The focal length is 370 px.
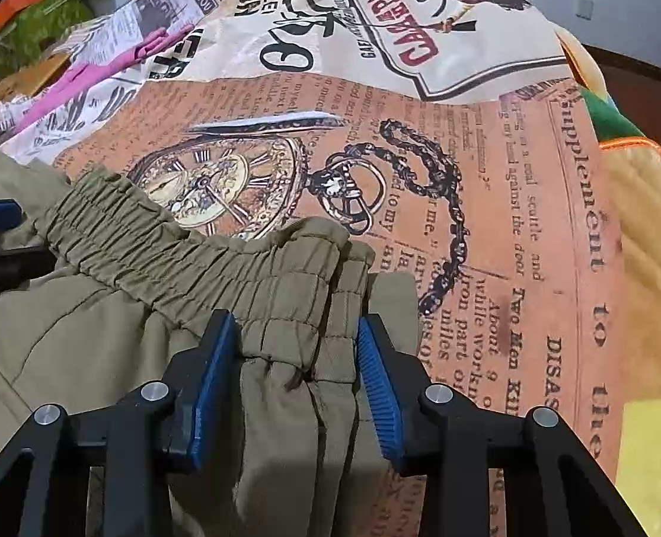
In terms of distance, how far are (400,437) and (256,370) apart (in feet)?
0.197

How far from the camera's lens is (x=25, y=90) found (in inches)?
20.75

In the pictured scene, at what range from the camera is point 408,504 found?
0.373ft

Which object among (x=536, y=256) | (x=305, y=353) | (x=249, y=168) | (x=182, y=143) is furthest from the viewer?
(x=182, y=143)

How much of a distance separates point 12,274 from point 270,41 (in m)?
0.301

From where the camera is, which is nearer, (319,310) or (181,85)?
(319,310)

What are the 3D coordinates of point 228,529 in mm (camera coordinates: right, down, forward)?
(-27, 78, 84)

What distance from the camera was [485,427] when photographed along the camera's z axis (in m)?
0.073

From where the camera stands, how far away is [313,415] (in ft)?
0.357

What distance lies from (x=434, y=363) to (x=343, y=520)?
0.245 ft

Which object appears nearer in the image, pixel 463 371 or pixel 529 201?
pixel 463 371

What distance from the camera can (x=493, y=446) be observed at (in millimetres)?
68

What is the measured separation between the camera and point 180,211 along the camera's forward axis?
200 millimetres

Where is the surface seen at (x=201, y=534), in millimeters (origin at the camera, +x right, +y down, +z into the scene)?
(-35, 80, 82)

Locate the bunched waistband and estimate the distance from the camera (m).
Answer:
[163, 245], 0.149 m

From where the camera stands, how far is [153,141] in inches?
10.01

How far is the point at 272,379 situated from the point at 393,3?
426 millimetres

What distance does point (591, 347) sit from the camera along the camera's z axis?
15.2cm
